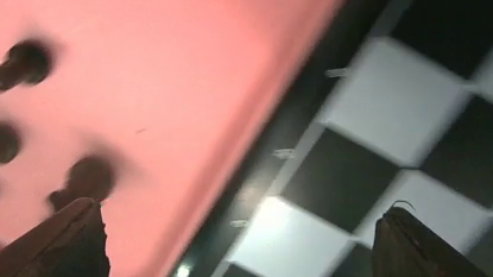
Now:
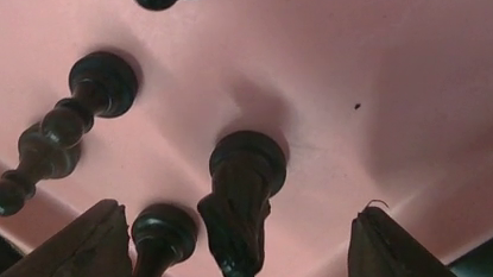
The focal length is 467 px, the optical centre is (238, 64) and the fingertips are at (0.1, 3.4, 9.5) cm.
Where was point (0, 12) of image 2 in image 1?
out of view
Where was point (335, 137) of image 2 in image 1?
[134, 152]
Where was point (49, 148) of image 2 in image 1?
out of view
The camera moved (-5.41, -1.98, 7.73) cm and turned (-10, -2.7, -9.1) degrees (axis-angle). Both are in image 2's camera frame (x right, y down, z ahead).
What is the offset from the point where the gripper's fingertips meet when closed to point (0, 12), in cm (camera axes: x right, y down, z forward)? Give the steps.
Same point in image 1: out of view, so can't triangulate
Estimated depth ≈ 10.6 cm
Right of the camera = (x - centre x) * depth / focal length = (0 - 238) * 10.6 / 467 = -5.4 cm
Down from the camera = (y - centre y) * depth / focal length = (12 - 64) * 10.6 / 467 = -1.2 cm
Offset = (right, down, depth) - fingertips = (-5.4, -1.2, 10.6) - (0.1, 3.4, 9.5) = (-5.5, -4.6, 1.1) cm
Is that point where the fingertips would close? no
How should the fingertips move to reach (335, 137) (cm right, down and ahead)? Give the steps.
Same point in image 1: (134, 152)
Lens distortion: small
Corrected for the turn = (134, 152) rotated by (10, 2.7, 9.1) degrees = (152, 54)
Parallax in x = 152 - 335 = -183 px
Pixels from centre = 152 - 238 = -86 px
Depth = (focal length * move right - pixels from centre * move ahead) / parallax = (467 * (-5.41) - (-86) * 7.73) / (-183) = (-2526.47 - (-664.78)) / (-183) = -1861.69 / (-183) = 10.2 cm
Right of the camera = (x - centre x) * depth / focal length = (335 - 238) * 10.2 / 467 = 2.1 cm
Down from the camera = (y - centre y) * depth / focal length = (137 - 64) * 10.2 / 467 = 1.6 cm
Offset = (right, down, depth) - fingertips = (2.1, 1.6, 10.2) - (0.1, 3.4, 9.5) = (2.0, -1.8, 0.7) cm
Is that point where the fingertips would close? maybe
